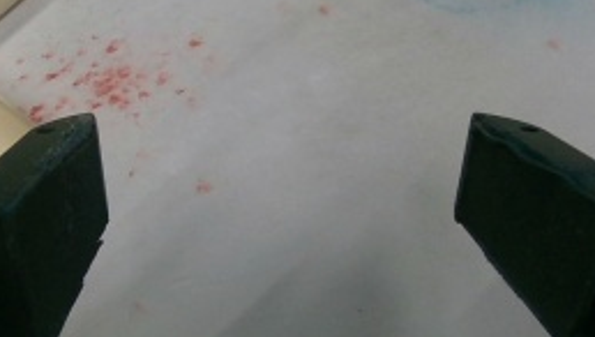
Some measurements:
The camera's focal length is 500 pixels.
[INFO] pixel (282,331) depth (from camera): 12 cm
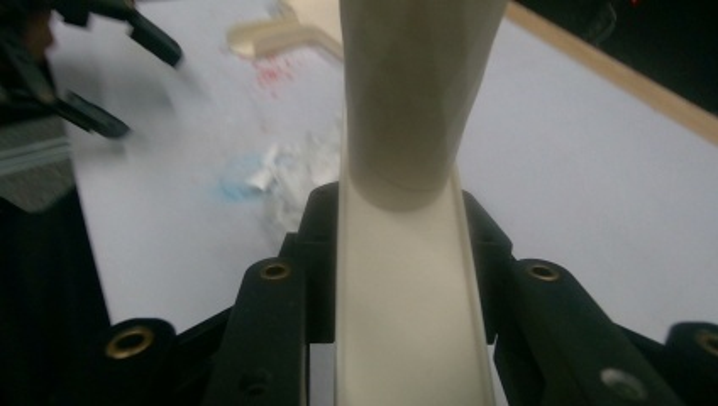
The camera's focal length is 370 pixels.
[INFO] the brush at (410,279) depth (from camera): 8 cm
